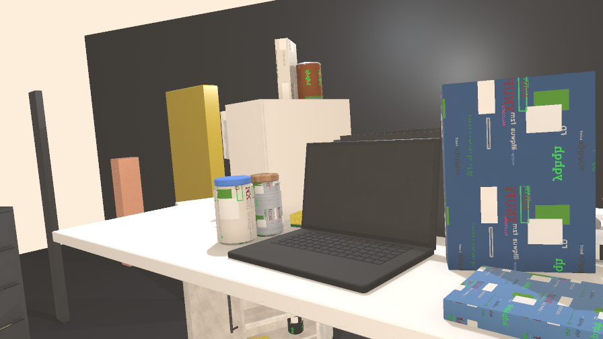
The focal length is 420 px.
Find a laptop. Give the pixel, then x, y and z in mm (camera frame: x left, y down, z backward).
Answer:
(359, 214), at (-121, 93, -867)

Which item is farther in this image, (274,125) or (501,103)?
(274,125)

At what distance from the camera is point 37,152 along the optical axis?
2448 mm

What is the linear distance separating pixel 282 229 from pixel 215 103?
1554mm

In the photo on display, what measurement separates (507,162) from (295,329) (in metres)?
1.744

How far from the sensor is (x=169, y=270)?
815 millimetres

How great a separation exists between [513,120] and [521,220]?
0.154 meters

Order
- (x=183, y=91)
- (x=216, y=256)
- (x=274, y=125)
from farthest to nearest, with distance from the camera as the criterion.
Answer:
(x=183, y=91), (x=274, y=125), (x=216, y=256)

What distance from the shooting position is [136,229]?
1139 millimetres

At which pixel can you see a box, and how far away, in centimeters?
(520, 173), 62.9 centimeters

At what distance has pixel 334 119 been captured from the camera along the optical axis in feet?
4.081

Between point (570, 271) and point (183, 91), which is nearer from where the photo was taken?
point (570, 271)

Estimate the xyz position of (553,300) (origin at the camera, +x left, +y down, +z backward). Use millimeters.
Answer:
(-291, 151, -481)

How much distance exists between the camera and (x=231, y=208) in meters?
0.898

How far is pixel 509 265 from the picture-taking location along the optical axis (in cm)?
64.8

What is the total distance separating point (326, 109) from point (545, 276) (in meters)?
0.782

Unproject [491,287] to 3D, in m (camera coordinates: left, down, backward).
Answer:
(-0.241, 0.150, -0.529)

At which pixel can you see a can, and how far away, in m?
(309, 80), 1.210 m

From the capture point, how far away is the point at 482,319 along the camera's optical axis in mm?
476

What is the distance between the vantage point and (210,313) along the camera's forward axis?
68.07 inches
